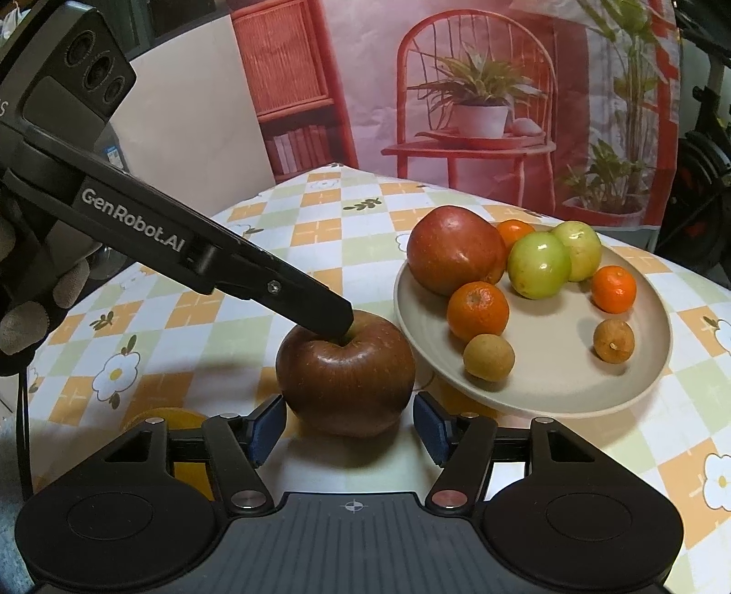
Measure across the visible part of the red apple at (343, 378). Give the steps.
Real size: about 5.5 cm
Edge pixels: (282, 395), (414, 360)
Size in the image = sqrt((414 - 282)^2 + (395 - 360)^2) = 137 px
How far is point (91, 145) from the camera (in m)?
0.126
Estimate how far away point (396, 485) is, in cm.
14.8
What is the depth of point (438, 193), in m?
0.408
